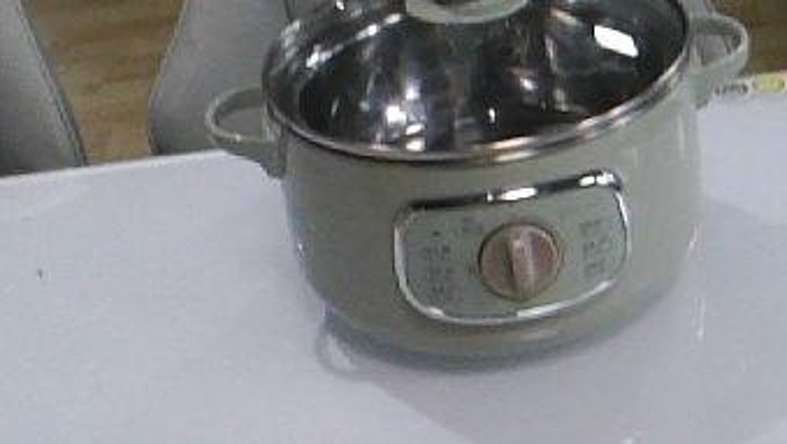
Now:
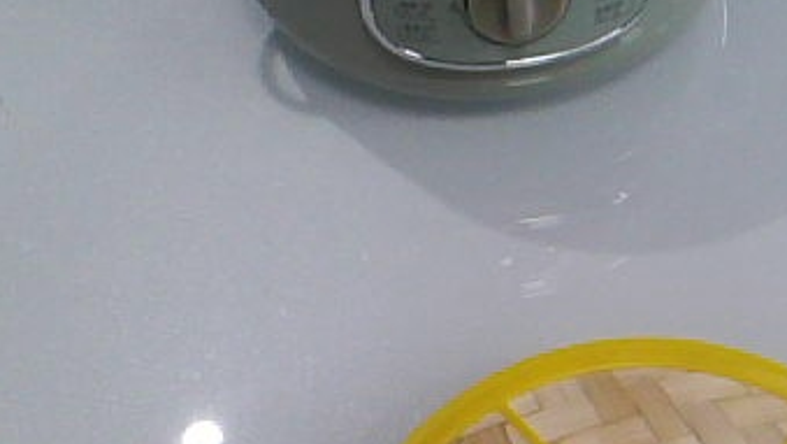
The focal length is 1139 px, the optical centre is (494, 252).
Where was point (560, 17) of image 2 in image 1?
[556, 273]
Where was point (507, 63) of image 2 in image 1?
[517, 315]
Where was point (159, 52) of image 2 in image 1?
[230, 340]
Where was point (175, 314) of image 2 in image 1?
out of view
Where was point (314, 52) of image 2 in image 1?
[359, 323]
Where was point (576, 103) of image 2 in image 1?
[580, 355]
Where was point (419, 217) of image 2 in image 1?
out of view
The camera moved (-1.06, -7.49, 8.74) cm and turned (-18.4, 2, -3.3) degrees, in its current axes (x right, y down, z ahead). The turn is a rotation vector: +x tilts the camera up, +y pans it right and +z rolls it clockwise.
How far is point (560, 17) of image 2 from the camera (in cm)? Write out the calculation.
In image 1: (556, 273)
Lens distortion: small
With the camera's turn undone = (556, 273) rotated by (18.4, -2, 3.3) degrees = (527, -101)
Parallax in y = -101 - 17 = -118 px
Pixels from centre = -101 - 252 = -353 px
Depth = (focal length * move down - pixels from centre * move ahead) / parallax = (1139 * (-7.49) - (-353) * 8.74) / (-118) = (-8531.11 - (-3085.22)) / (-118) = -5445.89 / (-118) = 46.2 cm
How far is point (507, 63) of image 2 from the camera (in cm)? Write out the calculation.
In image 1: (517, 315)
Lens distortion: small
With the camera's turn undone = (517, 315) rotated by (18.4, -2, 3.3) degrees = (484, -58)
Parallax in y = -58 - 63 = -121 px
Pixels from centre = -58 - 252 = -310 px
Depth = (focal length * move down - pixels from centre * move ahead) / parallax = (1139 * (-7.49) - (-310) * 8.74) / (-121) = (-8531.11 - (-2709.4)) / (-121) = -5821.71 / (-121) = 48.1 cm
